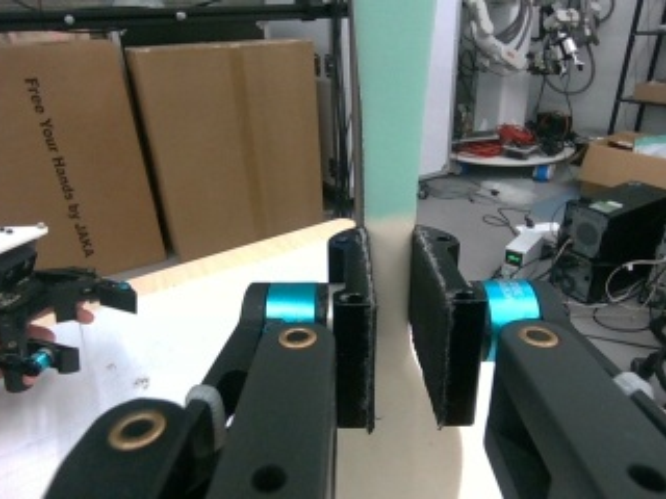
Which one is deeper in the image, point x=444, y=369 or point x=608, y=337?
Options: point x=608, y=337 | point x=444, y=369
point x=608, y=337
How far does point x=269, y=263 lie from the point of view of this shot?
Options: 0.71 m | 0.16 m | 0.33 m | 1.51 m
0.71 m
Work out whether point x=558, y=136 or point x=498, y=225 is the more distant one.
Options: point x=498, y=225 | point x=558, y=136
point x=558, y=136
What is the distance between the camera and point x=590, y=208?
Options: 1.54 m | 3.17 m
1.54 m
